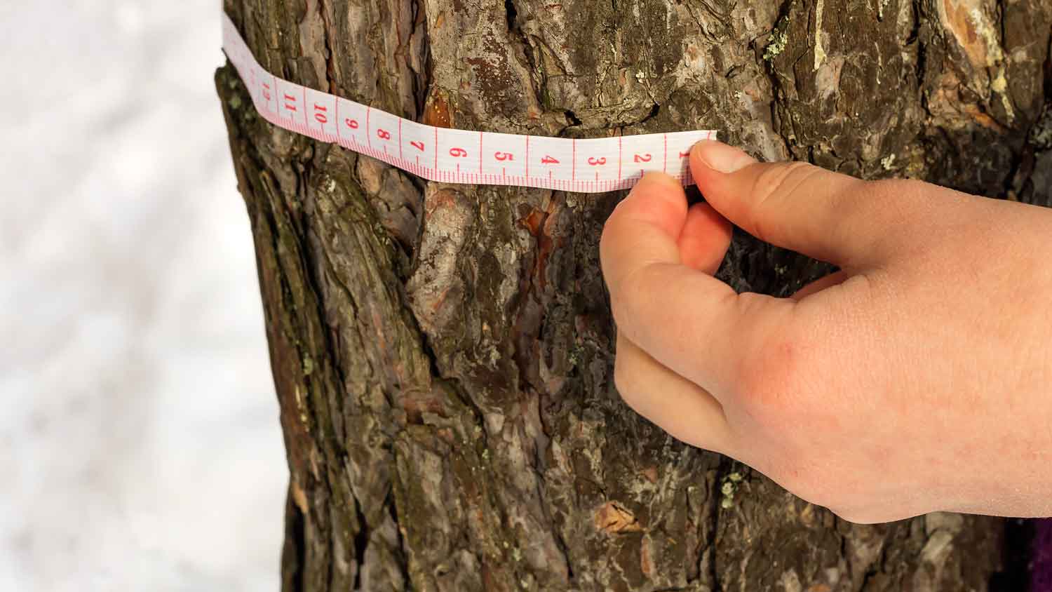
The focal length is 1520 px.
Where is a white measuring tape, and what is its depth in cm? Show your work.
Pixel: (459, 144)
Opposite edges: (252, 98), (690, 182)
Size in the image = √((690 - 252)² + (182 - 98)²) = 446 px
Real size ≈ 9.8 cm
Distance = focal length · real size / size in the image = 1520 · 9.8 / 446 = 33.4 cm
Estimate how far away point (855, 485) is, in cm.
29.4
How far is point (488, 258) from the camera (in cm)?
34.7
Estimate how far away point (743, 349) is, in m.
0.288
